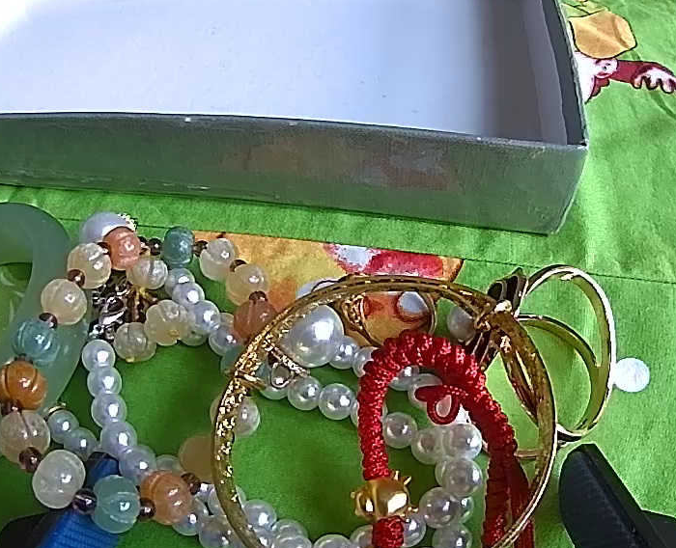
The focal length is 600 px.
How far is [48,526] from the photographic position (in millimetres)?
82

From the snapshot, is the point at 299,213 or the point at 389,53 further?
the point at 389,53

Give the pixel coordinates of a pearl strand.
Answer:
[121, 420]

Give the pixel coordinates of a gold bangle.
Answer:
(386, 439)

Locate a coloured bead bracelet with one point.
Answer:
(35,341)

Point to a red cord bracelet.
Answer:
(439,497)

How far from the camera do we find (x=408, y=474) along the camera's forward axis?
11.6 centimetres

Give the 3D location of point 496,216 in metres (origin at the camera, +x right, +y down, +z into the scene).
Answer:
(0.042, -0.016, 0.154)

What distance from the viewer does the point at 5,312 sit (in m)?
0.14

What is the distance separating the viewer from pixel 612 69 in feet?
0.72

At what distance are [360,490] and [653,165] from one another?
150 mm

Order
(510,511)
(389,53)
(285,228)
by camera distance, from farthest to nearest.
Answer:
(389,53)
(285,228)
(510,511)

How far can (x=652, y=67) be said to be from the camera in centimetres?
22.2

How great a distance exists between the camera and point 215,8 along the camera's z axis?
249 mm

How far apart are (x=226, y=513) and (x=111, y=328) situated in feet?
0.17

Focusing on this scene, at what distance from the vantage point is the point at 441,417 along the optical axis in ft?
0.36

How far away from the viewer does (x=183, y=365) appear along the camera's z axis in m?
0.13

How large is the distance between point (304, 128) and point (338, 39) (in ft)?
0.34

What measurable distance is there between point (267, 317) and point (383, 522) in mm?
51

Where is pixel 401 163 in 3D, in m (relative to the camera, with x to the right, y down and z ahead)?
(0.016, -0.028, 0.146)

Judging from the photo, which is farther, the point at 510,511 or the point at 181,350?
the point at 181,350
